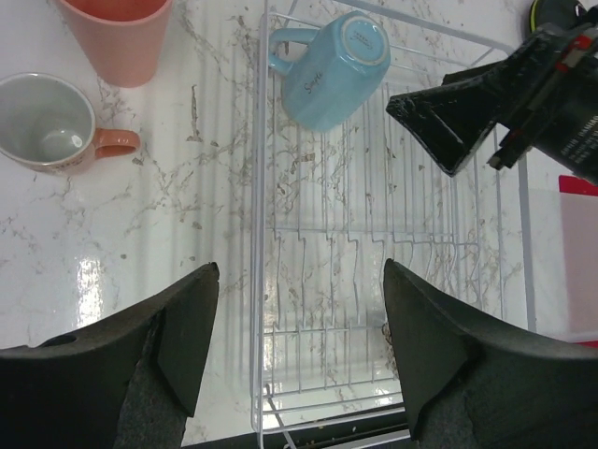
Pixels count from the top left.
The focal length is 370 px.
Q1. Sweeping your eyes across from the left edge, would the salmon pink cup at (121,37) be seen before or after the midpoint?
A1. before

Q2. Using the usual image convention with the origin at the top-left corner, which has a smaller row index: the salmon pink cup at (121,37) or the pink handle at (114,143)?
A2. the salmon pink cup

